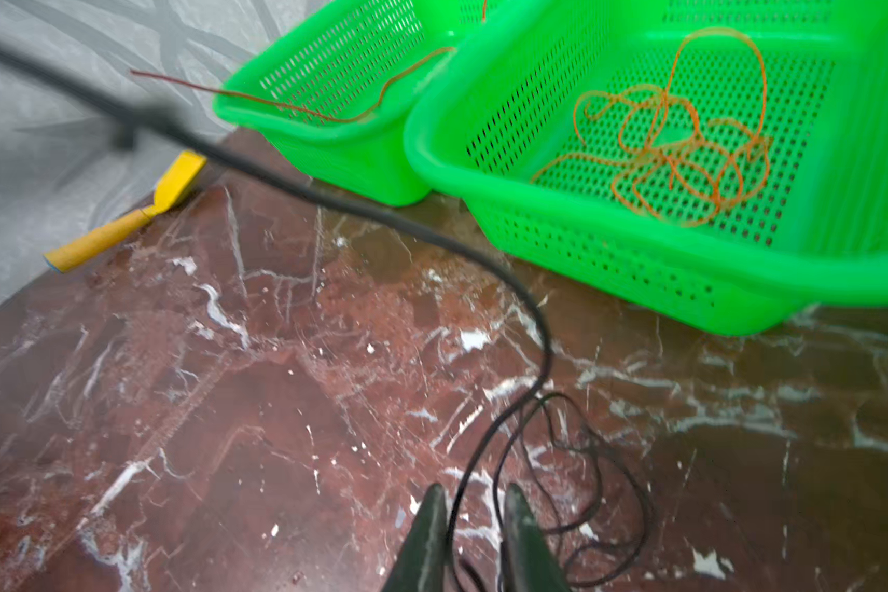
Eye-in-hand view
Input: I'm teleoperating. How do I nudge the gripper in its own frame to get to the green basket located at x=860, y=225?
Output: Right by 19.4cm, up by 4.0cm, forward by 10.5cm
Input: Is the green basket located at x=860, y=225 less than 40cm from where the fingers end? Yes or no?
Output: Yes
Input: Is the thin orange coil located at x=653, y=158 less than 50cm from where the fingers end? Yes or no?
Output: Yes
